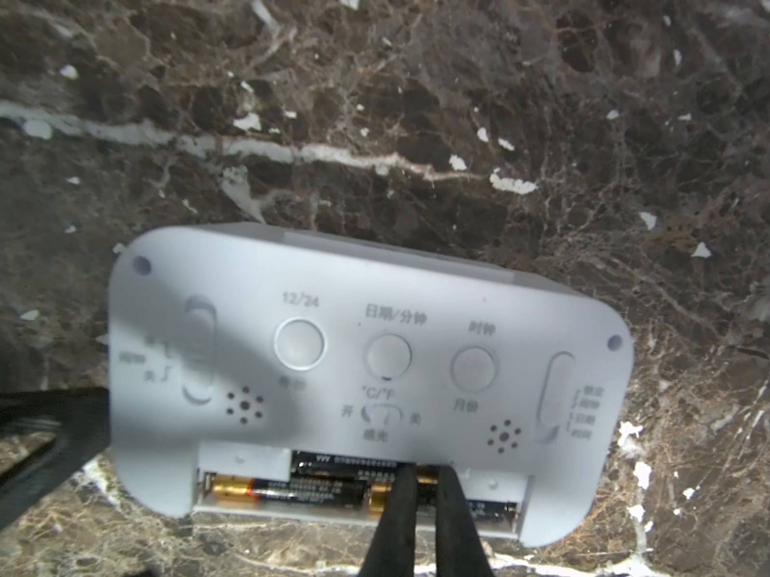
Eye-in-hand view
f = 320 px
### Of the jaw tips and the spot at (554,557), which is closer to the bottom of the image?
The spot at (554,557) is closer to the bottom edge than the jaw tips.

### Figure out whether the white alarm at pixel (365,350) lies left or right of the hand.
Left!

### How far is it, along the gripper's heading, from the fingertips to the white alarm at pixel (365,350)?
5 mm or so.

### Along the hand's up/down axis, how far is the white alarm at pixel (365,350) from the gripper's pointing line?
You need 39 mm up.

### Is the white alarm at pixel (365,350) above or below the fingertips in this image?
The white alarm at pixel (365,350) appears above the fingertips in the image.

